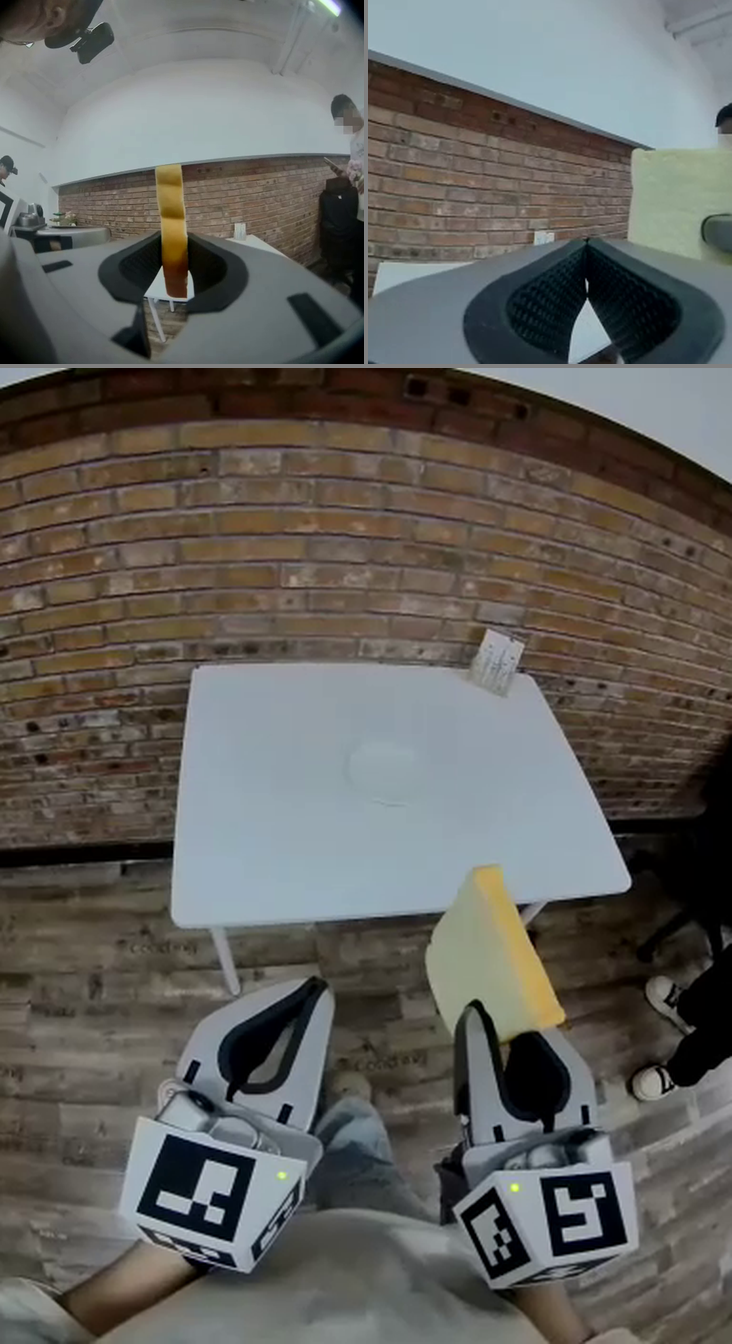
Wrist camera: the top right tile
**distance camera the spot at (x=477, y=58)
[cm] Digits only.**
67.2

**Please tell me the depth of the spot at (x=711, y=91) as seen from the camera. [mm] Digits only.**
2465

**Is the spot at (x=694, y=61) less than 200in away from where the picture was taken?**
yes

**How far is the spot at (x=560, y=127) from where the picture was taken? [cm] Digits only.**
107.2

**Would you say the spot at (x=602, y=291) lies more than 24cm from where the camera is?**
no

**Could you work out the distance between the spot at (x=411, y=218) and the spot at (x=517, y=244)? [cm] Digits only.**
44.7

